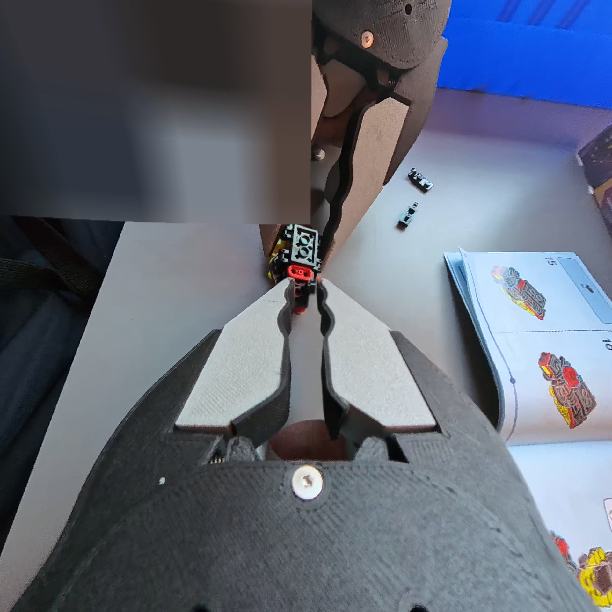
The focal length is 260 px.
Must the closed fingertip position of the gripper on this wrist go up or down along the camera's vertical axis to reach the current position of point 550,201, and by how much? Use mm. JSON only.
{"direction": "up", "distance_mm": 72}

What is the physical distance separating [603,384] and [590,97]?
281mm

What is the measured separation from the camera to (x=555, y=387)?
5.56 inches

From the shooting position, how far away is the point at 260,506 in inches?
1.83

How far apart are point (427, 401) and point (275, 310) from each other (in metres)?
0.063

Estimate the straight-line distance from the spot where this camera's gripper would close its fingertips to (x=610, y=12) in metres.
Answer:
0.302

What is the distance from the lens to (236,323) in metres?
0.098

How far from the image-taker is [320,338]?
0.165 metres

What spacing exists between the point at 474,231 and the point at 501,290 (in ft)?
0.182

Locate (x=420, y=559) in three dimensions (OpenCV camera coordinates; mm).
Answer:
(18, 40, 41)

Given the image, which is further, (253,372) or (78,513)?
(253,372)

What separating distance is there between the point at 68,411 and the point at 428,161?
0.310 metres

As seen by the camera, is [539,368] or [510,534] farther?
[539,368]

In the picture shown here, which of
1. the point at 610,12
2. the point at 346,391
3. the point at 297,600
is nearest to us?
the point at 297,600

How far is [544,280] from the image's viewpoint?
0.176 m

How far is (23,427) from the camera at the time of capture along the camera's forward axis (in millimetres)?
151

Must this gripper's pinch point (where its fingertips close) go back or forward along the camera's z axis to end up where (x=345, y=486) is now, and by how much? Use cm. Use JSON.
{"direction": "back", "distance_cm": 10.4}

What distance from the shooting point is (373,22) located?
118mm

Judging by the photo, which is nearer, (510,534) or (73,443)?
(510,534)

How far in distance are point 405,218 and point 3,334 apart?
10.30 inches

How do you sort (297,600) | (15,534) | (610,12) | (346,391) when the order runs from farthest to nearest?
(610,12)
(15,534)
(346,391)
(297,600)

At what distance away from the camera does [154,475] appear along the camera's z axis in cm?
5.4

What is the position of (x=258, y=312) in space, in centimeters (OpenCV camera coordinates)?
(-2.0, 0.3, 10.5)

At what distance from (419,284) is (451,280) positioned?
2.4cm

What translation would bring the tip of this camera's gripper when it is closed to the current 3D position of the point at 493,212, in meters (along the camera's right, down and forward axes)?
(0.150, -0.060, 0.052)

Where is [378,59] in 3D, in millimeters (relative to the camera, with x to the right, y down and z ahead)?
(35, -120, 125)

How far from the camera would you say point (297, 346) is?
16.3 cm
